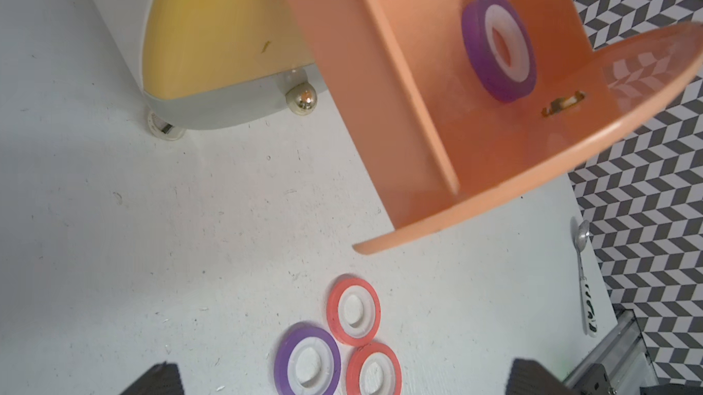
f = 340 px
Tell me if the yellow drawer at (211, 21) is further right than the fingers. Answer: No.
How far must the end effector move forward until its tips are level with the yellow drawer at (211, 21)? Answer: Still 7.0 centimeters.
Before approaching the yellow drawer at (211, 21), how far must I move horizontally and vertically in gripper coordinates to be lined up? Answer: Move the gripper 3.8 centimeters to the left and 7.6 centimeters up.
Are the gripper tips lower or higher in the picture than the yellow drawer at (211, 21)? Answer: In the picture, the gripper tips appear lower than the yellow drawer at (211, 21).
